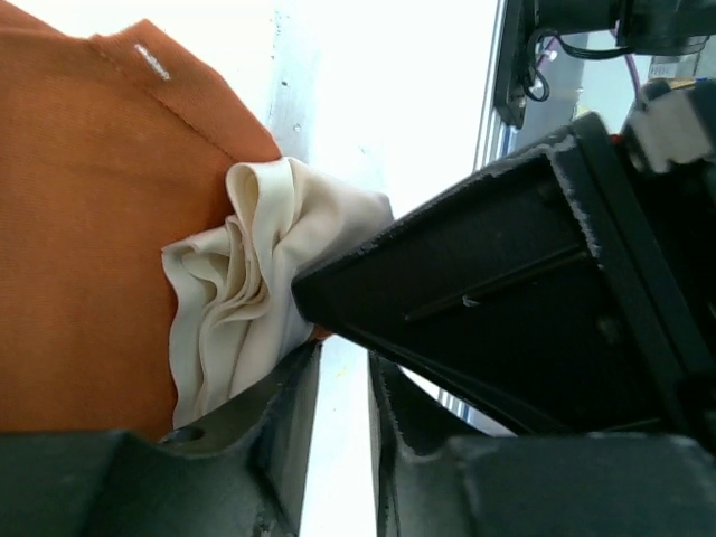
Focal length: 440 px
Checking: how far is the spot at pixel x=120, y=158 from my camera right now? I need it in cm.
9 centimeters
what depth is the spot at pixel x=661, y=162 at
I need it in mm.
67 millimeters
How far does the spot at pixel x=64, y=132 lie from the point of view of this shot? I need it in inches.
3 inches
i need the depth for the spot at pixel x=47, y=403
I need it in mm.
84 millimeters
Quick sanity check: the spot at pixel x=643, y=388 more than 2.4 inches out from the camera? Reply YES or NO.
YES
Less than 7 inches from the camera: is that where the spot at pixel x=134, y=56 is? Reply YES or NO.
YES
